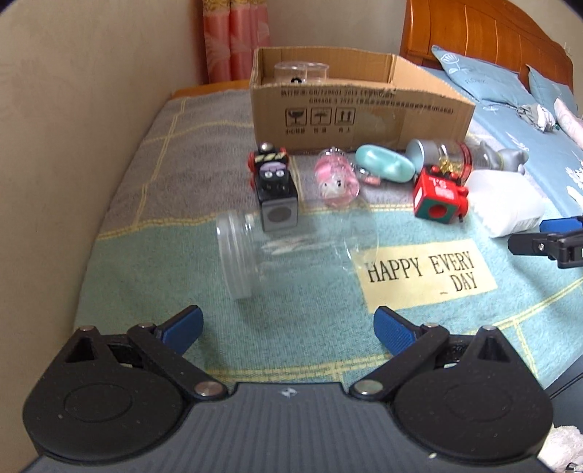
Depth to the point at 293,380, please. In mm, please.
137 mm

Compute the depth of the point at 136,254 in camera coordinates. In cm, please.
19.0 cm

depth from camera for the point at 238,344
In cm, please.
15.0 cm

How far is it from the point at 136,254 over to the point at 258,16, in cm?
102.3 cm

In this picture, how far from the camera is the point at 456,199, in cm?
19.5 cm

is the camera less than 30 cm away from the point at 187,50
no

